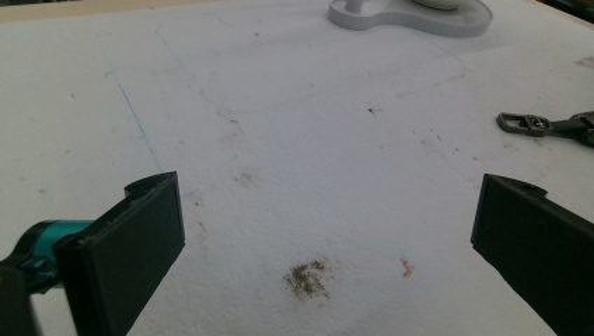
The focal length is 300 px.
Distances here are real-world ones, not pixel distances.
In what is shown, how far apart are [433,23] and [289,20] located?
185mm

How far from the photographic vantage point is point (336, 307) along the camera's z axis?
14.5 cm

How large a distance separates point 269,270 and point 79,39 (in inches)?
11.24

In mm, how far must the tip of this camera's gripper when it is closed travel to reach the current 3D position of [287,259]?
63

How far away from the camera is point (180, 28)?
1.049 feet

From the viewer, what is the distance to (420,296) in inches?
6.06

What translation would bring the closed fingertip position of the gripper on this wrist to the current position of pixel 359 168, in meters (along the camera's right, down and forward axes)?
(0.034, -0.006, 0.099)

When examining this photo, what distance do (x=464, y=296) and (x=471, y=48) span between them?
0.350 m

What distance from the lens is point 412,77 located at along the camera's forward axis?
0.314 m

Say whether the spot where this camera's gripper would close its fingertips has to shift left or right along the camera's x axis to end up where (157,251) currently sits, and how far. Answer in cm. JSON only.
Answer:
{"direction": "left", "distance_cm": 4.6}

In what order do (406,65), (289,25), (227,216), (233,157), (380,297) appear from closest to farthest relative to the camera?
(380,297)
(227,216)
(233,157)
(406,65)
(289,25)

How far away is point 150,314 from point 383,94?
0.248m

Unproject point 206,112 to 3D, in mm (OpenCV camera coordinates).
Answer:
(-68, -42, 231)

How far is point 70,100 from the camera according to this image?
0.221 metres

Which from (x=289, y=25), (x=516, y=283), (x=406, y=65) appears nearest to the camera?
(x=516, y=283)

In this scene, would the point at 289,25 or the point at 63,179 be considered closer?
the point at 63,179

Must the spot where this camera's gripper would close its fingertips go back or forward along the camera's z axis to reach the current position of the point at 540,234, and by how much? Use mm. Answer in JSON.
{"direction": "back", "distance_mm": 41}

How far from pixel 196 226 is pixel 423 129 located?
196 mm

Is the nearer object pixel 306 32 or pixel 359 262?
pixel 359 262

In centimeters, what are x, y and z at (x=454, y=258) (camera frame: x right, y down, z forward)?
(9.1, 5.2, 17.2)

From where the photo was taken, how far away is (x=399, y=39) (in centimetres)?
37.4

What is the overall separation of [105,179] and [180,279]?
0.080 meters

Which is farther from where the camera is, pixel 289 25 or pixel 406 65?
pixel 289 25

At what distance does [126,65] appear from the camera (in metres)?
0.261

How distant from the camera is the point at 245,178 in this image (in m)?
0.192

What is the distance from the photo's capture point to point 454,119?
0.271m

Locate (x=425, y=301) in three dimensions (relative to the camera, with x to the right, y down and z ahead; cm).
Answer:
(6.6, 6.8, 15.2)
